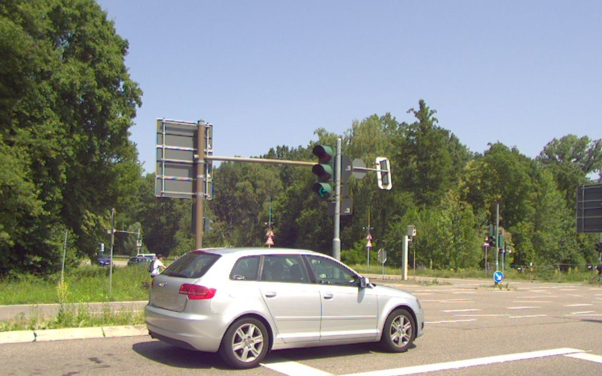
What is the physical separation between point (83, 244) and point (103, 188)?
157 inches

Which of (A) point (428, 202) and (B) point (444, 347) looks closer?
(B) point (444, 347)

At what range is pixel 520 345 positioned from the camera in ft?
28.1

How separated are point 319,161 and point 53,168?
18982 mm

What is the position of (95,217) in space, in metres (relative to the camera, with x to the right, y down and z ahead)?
(-11.96, 1.61, 30.65)

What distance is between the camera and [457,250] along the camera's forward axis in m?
58.6

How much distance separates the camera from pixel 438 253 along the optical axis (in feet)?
194

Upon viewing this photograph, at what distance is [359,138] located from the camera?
82.2 m

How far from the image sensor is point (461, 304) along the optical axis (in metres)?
16.2

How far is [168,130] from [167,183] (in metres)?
1.98

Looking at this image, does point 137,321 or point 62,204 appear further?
point 62,204

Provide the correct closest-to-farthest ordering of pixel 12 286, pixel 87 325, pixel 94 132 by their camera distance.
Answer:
pixel 87 325 < pixel 12 286 < pixel 94 132

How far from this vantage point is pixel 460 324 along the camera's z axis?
1057 cm

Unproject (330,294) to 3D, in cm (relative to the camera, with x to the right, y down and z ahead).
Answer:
(37, 133, 715)

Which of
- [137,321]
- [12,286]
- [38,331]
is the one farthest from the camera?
[12,286]

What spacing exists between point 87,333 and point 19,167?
1740 centimetres

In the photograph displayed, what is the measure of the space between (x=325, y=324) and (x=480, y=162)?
3212 inches

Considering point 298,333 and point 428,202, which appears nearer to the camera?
point 298,333

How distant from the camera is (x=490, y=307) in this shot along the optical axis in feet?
49.4

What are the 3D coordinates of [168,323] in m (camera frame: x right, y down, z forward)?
(-1.47, 1.44, 5.85)

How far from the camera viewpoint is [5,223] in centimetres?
2252

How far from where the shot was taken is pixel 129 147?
37428 millimetres

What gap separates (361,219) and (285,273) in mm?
73334
